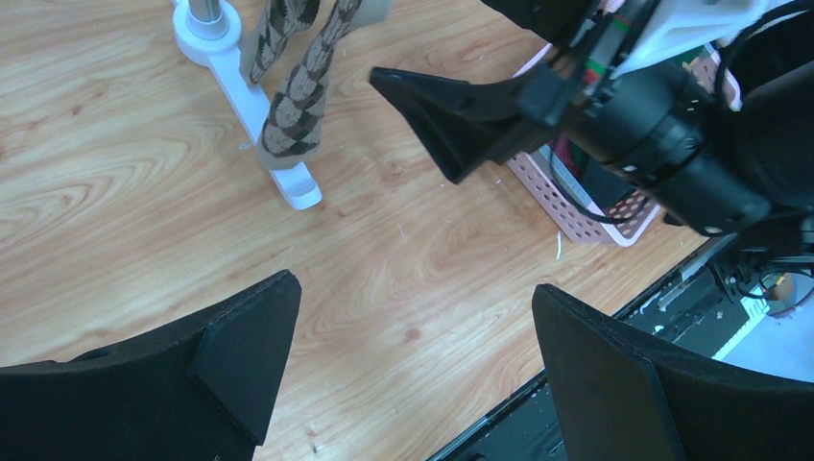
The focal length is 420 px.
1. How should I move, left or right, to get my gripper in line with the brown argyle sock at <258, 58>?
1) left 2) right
1
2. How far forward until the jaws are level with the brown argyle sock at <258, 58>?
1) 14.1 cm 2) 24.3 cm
2
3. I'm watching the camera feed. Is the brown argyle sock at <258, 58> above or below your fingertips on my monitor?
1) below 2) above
2
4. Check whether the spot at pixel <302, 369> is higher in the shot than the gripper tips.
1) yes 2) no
2
